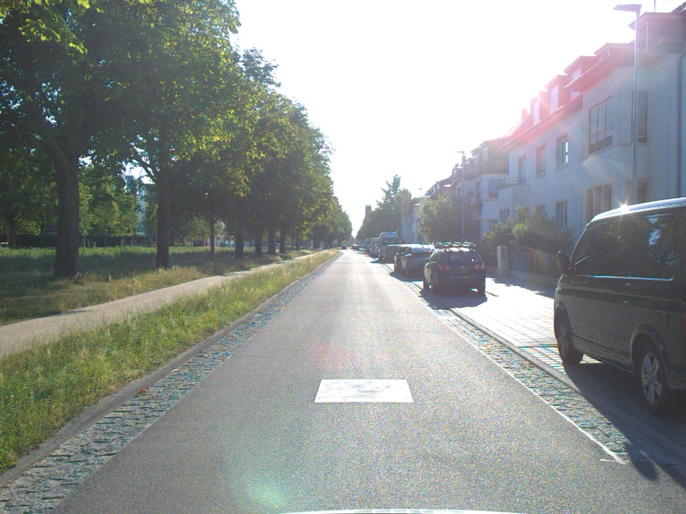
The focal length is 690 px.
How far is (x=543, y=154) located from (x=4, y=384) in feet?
110

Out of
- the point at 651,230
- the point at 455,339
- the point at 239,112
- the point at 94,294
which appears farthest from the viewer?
the point at 239,112

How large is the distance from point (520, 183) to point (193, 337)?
3109cm

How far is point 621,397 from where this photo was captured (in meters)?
7.27

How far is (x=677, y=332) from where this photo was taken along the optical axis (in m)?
5.86

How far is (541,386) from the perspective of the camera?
311 inches

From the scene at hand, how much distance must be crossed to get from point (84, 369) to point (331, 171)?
52.6m

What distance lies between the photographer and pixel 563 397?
732 centimetres

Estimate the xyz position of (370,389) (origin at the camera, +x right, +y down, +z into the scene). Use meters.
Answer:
(0.31, 1.39, 7.62)

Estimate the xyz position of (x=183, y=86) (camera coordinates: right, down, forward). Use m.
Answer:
(-3.75, -3.84, 16.48)

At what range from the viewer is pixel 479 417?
20.6 feet

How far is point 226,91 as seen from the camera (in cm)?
1899

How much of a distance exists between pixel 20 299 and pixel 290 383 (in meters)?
10.3

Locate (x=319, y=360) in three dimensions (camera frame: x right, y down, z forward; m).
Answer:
(-0.33, 1.36, 9.63)

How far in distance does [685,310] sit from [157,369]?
5.94 m

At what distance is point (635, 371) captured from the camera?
7.00 m

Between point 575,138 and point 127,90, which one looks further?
point 575,138

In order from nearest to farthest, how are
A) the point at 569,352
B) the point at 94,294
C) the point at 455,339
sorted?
1. the point at 569,352
2. the point at 455,339
3. the point at 94,294

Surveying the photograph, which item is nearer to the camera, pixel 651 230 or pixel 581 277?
pixel 651 230

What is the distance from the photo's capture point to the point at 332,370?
347 inches

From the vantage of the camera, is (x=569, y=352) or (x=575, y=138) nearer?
(x=569, y=352)

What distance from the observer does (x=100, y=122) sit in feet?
63.3

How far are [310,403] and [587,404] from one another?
286 centimetres
